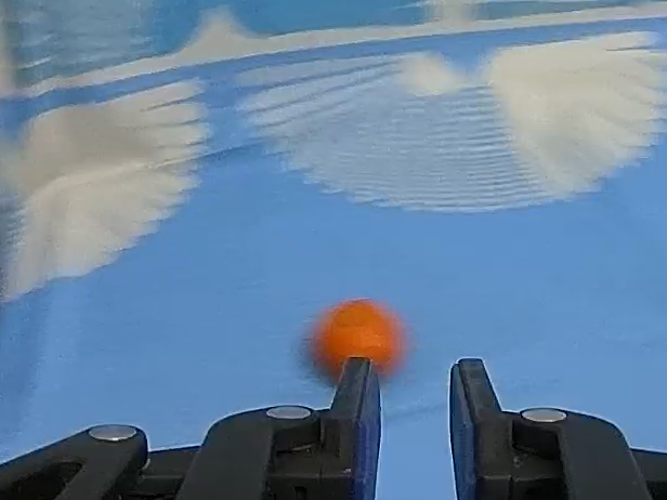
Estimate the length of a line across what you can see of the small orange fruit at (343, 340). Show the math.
Real size ≈ 4.3 cm
Edge pixels: (306, 344), (406, 335)
Size in pixels = √((406 − 306)² + (344 − 335)²) = 100 px
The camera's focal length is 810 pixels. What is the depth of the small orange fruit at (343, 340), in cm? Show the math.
Distance = focal length × real size ÷ size in pixels = 810 × 4.3 ÷ 100 = 34.8 cm
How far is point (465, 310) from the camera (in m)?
0.379
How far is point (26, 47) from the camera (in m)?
0.444
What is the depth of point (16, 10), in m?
0.434
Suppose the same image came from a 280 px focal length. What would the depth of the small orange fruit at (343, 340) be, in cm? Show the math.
Distance = focal length × real size ÷ size in pixels = 280 × 4.3 ÷ 100 = 12.0 cm
